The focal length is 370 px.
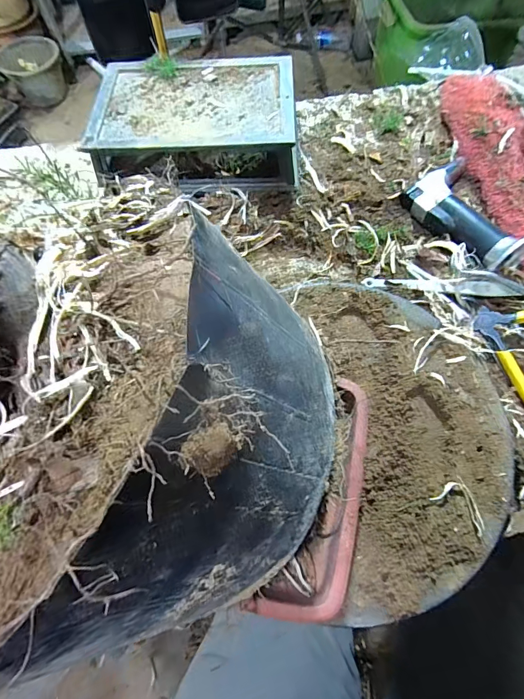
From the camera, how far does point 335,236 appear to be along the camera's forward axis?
360 millimetres

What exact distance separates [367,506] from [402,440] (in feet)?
0.174

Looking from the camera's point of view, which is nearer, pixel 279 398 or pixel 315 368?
pixel 279 398

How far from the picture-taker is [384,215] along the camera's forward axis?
371 millimetres

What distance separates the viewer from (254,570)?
15.9cm

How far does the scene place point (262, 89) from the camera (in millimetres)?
376

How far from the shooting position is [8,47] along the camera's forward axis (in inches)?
48.89

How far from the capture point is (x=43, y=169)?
16.15 inches

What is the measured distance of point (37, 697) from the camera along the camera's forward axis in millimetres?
738

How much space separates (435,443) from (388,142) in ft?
1.088

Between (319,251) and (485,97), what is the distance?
24.5cm

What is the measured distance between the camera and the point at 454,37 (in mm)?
422

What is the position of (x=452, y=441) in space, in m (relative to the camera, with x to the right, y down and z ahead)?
(0.140, 0.068, 0.274)

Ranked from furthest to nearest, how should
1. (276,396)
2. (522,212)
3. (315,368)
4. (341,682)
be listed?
1. (341,682)
2. (522,212)
3. (315,368)
4. (276,396)

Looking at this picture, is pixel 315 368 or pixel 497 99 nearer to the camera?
pixel 315 368

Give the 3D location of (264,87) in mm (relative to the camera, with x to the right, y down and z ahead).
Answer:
(2, -265, 376)

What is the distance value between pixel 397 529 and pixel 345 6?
199.7cm

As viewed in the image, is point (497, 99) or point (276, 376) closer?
point (276, 376)

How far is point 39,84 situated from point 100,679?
5.836ft

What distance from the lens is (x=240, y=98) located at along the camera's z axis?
372mm

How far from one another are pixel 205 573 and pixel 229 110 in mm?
390

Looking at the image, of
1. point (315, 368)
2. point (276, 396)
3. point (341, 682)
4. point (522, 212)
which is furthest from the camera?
point (341, 682)

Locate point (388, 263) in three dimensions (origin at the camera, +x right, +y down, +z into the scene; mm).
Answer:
(118, -80, 347)
